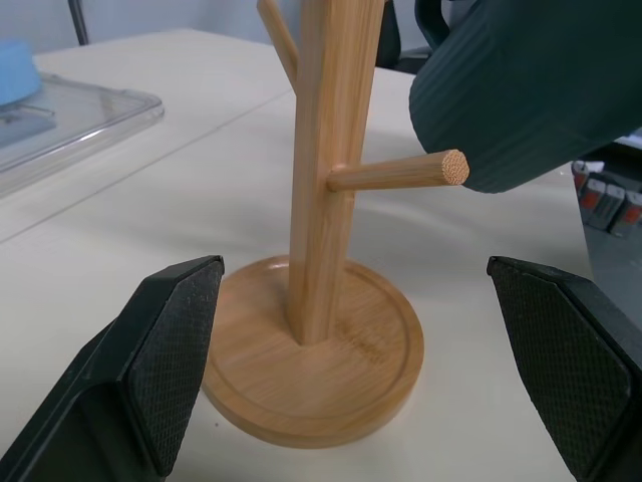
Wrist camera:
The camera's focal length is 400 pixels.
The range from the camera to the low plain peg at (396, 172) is 4.6 inches.
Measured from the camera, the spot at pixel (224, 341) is 8.2 inches away.
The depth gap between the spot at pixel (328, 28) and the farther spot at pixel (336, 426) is 1.9 inches.
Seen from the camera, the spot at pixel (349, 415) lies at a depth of 7.1 inches.
